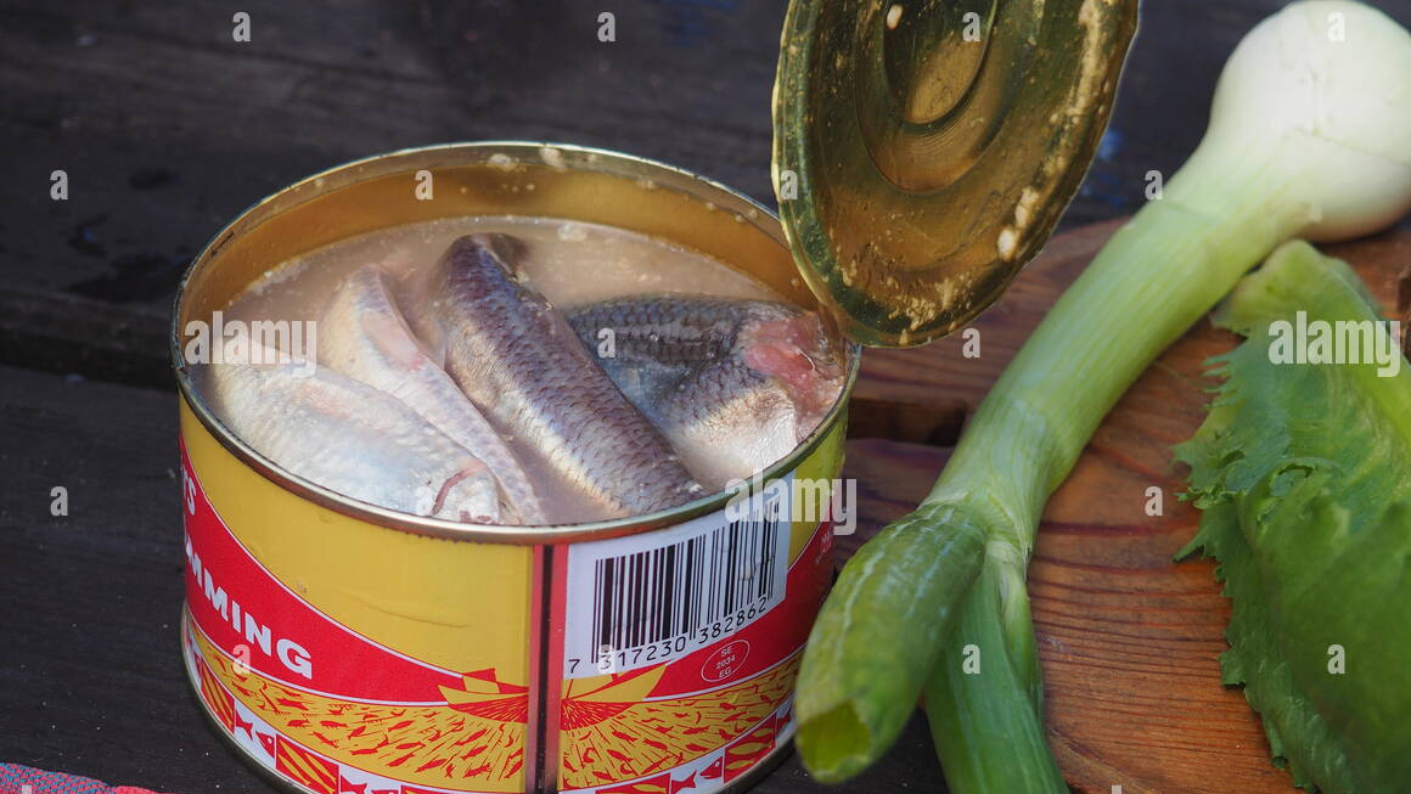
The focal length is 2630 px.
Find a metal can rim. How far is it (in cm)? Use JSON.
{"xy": [470, 528], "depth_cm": 35.0}
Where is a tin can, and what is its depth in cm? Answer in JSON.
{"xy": [495, 607], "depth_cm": 35.9}
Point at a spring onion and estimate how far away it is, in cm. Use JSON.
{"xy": [971, 535], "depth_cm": 39.4}
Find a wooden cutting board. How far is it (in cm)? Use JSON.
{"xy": [1139, 603], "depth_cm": 42.5}
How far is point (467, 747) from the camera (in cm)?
37.4
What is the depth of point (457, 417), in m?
0.395
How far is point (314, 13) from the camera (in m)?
0.587
